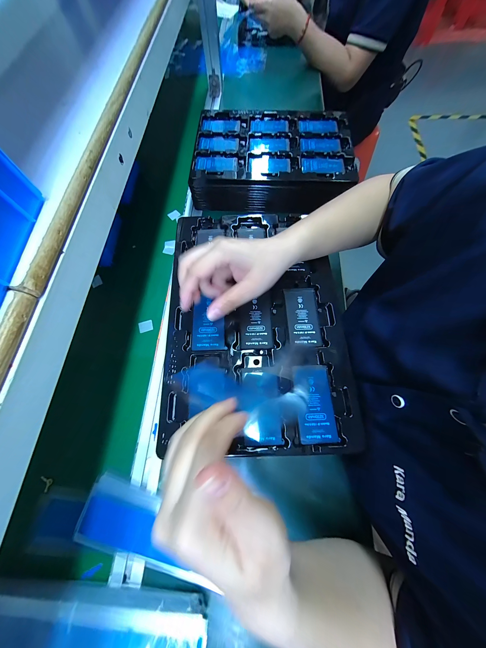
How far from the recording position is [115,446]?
33.4cm

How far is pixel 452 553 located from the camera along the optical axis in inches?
5.95

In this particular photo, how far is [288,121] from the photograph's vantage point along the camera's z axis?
47.2 centimetres

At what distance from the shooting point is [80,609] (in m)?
0.243

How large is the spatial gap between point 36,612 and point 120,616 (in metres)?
0.098

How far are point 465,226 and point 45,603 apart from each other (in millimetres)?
579

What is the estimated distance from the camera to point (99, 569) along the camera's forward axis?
0.274 metres

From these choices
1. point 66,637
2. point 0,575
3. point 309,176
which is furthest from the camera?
point 309,176

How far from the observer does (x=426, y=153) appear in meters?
1.591

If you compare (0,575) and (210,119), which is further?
(210,119)

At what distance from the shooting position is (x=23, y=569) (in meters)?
0.268

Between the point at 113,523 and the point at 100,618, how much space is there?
0.080 meters

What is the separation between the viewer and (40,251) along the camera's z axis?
6.63 inches

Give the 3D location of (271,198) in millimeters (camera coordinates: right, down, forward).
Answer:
(59, -264, 449)

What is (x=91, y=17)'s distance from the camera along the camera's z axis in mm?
453

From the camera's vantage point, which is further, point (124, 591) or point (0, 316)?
point (124, 591)

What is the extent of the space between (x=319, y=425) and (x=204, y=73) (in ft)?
3.202

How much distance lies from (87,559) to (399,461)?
396mm

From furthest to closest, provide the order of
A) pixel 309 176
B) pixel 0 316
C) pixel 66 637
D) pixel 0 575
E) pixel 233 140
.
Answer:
pixel 233 140 → pixel 309 176 → pixel 0 575 → pixel 66 637 → pixel 0 316

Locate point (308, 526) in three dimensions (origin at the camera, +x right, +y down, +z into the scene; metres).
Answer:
(0.090, 0.279, 0.295)

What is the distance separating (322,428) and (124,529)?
0.297 meters

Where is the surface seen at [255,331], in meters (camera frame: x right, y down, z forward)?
(0.017, 0.010, 0.281)

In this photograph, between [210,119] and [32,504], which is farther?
[210,119]
